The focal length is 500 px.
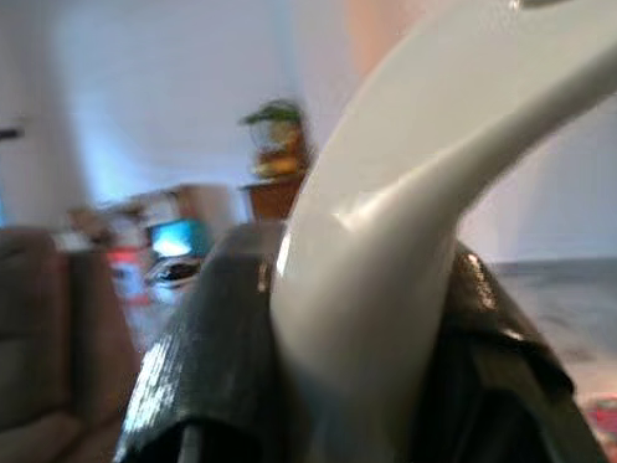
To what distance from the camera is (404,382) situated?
0.061m

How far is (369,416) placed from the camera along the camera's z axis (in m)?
0.062

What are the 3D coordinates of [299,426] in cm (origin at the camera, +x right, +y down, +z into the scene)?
(-0.1, 2.4, 6.2)

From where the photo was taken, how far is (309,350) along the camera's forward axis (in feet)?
0.189

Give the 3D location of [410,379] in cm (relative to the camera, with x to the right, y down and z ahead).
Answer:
(1.2, 1.8, 6.1)

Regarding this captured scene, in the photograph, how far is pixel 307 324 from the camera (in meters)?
0.057

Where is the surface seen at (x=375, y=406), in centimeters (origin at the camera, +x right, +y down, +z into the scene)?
(0.8, 2.1, 6.1)

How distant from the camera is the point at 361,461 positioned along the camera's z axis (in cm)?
6.5

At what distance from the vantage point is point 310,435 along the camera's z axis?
0.063m

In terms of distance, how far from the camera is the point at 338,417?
61 millimetres

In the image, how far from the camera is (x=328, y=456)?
0.064 m

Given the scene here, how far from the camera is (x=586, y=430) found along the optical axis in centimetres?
6.5
